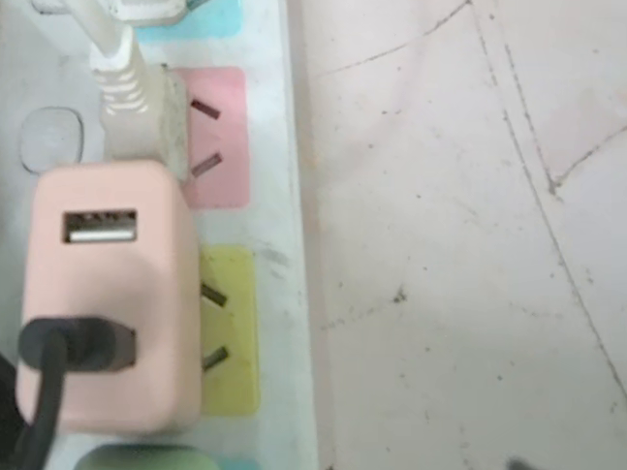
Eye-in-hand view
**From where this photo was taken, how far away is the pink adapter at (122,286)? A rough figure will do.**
0.10 metres

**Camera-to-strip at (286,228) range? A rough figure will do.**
0.15 metres

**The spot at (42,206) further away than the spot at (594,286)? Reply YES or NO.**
NO

